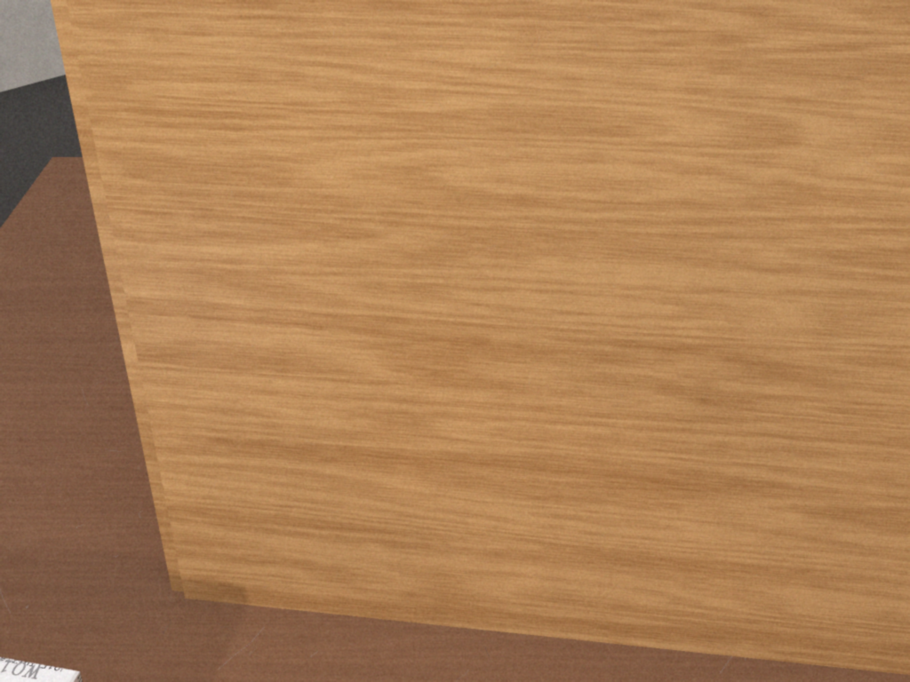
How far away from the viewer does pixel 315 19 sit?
34.1cm

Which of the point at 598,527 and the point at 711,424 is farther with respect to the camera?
the point at 598,527

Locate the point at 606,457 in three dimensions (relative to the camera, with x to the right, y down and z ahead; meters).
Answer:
(0.054, 0.041, 0.414)

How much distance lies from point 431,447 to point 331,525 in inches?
2.31

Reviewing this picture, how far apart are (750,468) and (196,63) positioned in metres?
0.228

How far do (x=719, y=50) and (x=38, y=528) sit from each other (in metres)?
0.367

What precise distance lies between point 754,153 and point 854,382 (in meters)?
0.089

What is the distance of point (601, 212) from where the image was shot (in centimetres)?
36.2

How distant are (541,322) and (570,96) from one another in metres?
0.080

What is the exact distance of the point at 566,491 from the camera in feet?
1.396

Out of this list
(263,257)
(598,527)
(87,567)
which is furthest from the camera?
(87,567)

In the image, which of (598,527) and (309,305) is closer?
(309,305)

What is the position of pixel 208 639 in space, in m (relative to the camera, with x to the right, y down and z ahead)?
(-0.099, 0.120, 0.470)

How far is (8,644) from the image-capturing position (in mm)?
469

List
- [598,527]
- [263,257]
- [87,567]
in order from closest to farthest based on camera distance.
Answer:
[263,257] < [598,527] < [87,567]

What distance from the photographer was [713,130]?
0.342m

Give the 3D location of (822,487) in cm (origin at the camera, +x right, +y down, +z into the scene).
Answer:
(12.8, 5.1, 40.7)

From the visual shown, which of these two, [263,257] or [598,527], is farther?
[598,527]

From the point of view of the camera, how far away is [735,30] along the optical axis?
0.325 m

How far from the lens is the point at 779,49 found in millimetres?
326

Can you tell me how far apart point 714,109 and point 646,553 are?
176mm

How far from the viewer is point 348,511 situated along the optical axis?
44.8cm

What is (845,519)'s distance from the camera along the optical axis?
413 mm
